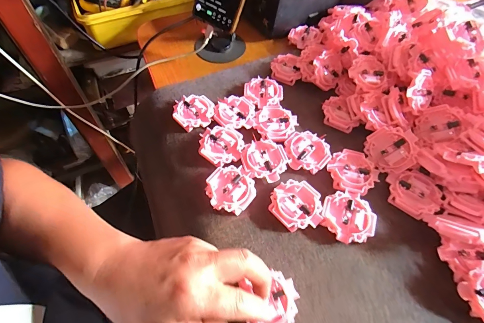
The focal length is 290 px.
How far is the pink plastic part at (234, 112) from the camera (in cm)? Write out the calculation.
Endpoints: (214, 112), (255, 112)
True size ≈ 5.5 cm
Size in pixels = 255 - 214 = 41 px
Distance from the camera = focal length × true size / size in pixels = 290 × 5.5 / 41 = 38.9 cm
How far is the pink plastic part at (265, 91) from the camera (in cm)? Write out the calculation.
Endpoints: (243, 93), (283, 93)
True size ≈ 5.6 cm
Size in pixels = 283 - 243 = 40 px
Distance from the camera = focal length × true size / size in pixels = 290 × 5.6 / 40 = 40.6 cm
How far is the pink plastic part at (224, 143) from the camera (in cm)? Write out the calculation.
Endpoints: (199, 146), (245, 146)
True size ≈ 5.6 cm
Size in pixels = 245 - 199 = 46 px
Distance from the camera = focal length × true size / size in pixels = 290 × 5.6 / 46 = 35.3 cm
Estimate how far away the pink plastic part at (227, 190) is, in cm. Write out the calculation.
Endpoints: (205, 190), (256, 190)
True size ≈ 5.7 cm
Size in pixels = 256 - 205 = 51 px
Distance from the camera = focal length × true size / size in pixels = 290 × 5.7 / 51 = 32.4 cm
